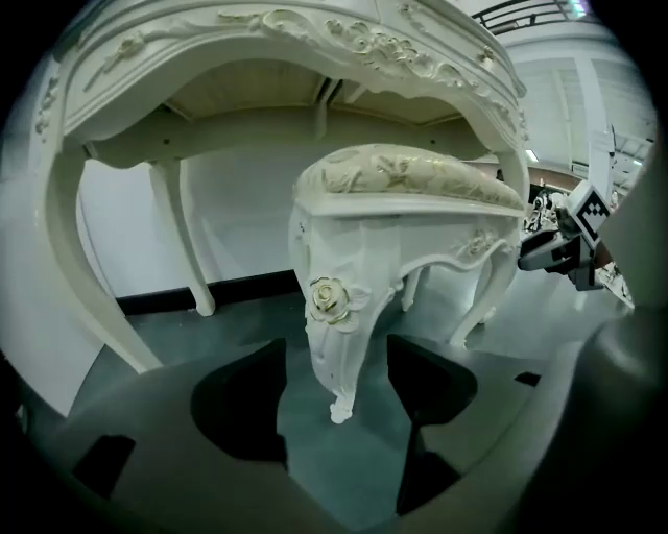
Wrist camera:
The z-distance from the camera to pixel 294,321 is 20.3 inches.
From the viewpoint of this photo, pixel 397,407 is 10.3 inches away.
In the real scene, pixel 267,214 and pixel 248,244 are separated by 5.2 inches, point to point.
